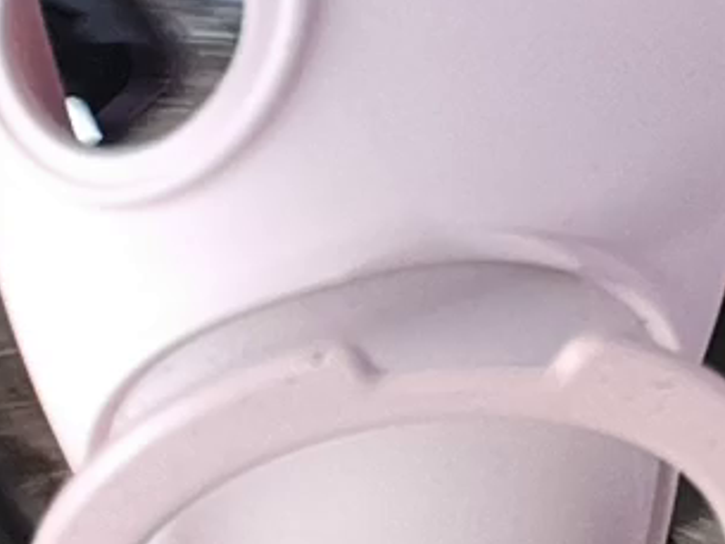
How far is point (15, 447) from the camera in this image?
1.048 feet

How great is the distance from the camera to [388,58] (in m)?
0.058

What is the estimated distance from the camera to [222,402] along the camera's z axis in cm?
4.8

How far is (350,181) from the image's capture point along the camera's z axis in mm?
60

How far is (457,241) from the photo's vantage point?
62 mm

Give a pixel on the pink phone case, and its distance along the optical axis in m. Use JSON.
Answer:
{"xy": [386, 65], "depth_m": 0.058}

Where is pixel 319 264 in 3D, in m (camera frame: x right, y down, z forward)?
(-0.003, -0.001, 0.062)

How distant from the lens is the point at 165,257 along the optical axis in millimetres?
64

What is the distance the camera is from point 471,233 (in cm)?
6.2

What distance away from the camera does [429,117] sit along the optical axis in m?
0.059

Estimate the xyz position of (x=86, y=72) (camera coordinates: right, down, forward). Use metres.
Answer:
(-0.114, -0.079, 0.314)
